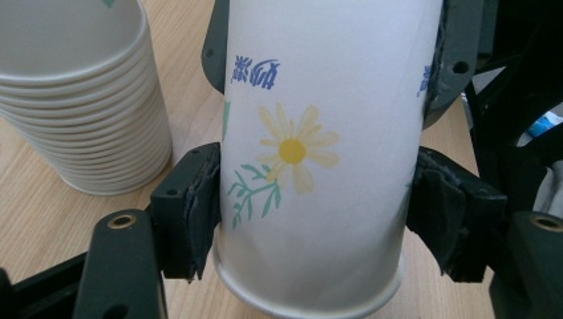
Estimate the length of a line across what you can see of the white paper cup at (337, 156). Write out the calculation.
Actual span ~ 5.3 cm
Edges: (222, 149), (415, 162)
Apparent span = sqrt((415 - 222)**2 + (162 - 149)**2) = 193 px
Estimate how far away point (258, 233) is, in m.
0.079
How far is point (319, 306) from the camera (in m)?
0.081
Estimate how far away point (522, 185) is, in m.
0.270
